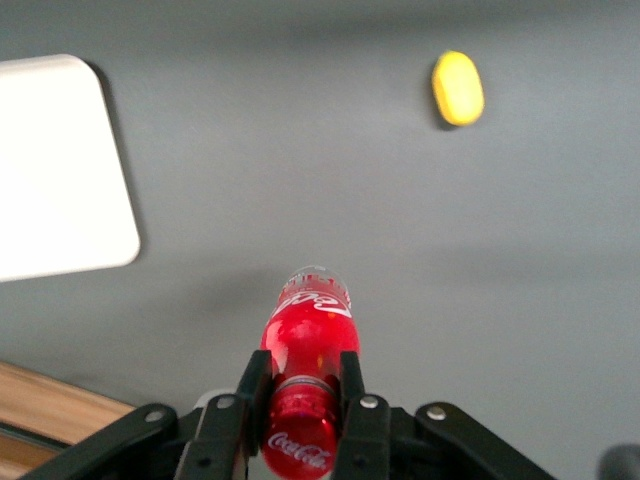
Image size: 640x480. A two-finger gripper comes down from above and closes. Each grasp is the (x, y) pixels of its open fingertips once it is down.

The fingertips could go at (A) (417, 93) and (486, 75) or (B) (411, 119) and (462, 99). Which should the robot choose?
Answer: A

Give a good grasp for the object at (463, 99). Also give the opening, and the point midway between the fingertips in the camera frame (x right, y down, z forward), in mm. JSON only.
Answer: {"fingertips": [[423, 78], [484, 105]], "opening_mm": 85, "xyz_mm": [160, -184, 473]}

